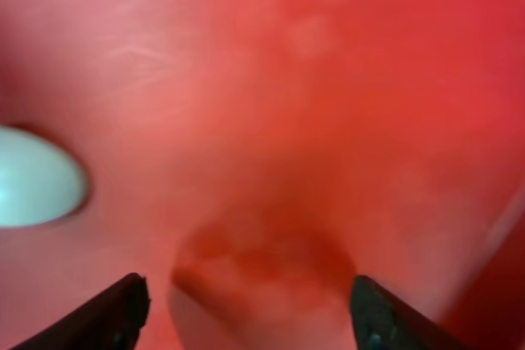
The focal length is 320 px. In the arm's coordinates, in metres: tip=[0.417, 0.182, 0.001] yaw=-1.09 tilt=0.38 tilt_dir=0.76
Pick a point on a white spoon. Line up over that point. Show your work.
White spoon: pixel (11, 179)
Going straight down, the gripper lands at: (248, 279)
Gap right in the picture ≈ -0.077 m
Gap up in the picture ≈ 0.032 m
Picture right, in the arm's axes = (cos(yaw), sin(yaw)) = (cos(-1.09), sin(-1.09)) = (0.462, -0.887)
Picture up, in the arm's axes = (-sin(yaw), cos(yaw)) = (0.887, 0.462)
Move = gap right · picture right + gap up · picture up = -0.077 · (0.462, -0.887) + 0.032 · (0.887, 0.462) = (-0.007, 0.083) m
Goal = tip + move = (0.417, 0.182) + (-0.007, 0.083) = (0.410, 0.265) m
Length of the move = √((-0.007)² + 0.083²) = 0.083 m
Lined up before moving (within 0.02 m)? 0.083 ≥ 0.02, so no
